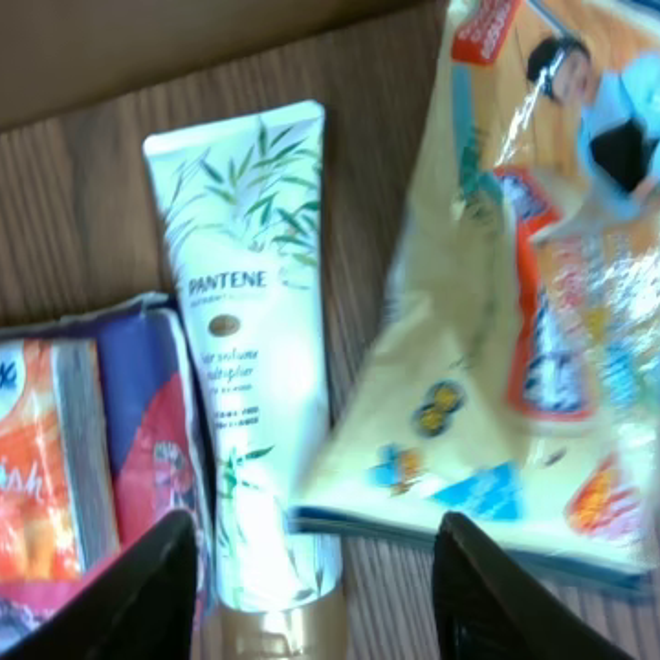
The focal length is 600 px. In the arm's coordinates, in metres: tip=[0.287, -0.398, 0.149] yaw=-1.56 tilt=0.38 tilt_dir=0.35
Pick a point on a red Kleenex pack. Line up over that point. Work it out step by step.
Red Kleenex pack: at (6, 457)
Where the gripper would land: (360, 391)
Offset right in the image ≈ -0.112 m
Offset up in the image ≈ -0.015 m
Image right, in the arm's axes = (cos(yaw), sin(yaw)) = (cos(-1.56), sin(-1.56)) = (0.011, -1.000)
Image up, in the arm's axes = (-sin(yaw), cos(yaw)) = (1.000, 0.011)
Move = offset right × image right + offset up × image up = -0.112 × (0.011, -1.000) + (-0.015) × (1.000, 0.011) = (-0.016, 0.112) m
Goal = tip + move = (0.287, -0.398) + (-0.016, 0.112) = (0.271, -0.286) m
Length of the move = √((-0.016)² + 0.112²) = 0.113 m
Lined up before moving (within 0.02 m)? 0.113 ≥ 0.02, so no
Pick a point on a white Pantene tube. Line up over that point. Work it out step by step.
White Pantene tube: at (244, 314)
Where the gripper would land: (360, 391)
Offset right in the image ≈ -0.041 m
Offset up in the image ≈ 0.031 m
Image right, in the arm's axes = (cos(yaw), sin(yaw)) = (cos(-1.56), sin(-1.56)) = (0.011, -1.000)
Image up, in the arm's axes = (-sin(yaw), cos(yaw)) = (1.000, 0.011)
Move = offset right × image right + offset up × image up = -0.041 × (0.011, -1.000) + 0.031 × (1.000, 0.011) = (0.031, 0.041) m
Goal = tip + move = (0.287, -0.398) + (0.031, 0.041) = (0.318, -0.357) m
Length of the move = √(0.031² + 0.041²) = 0.051 m
Lined up before moving (within 0.02 m)? 0.051 ≥ 0.02, so no
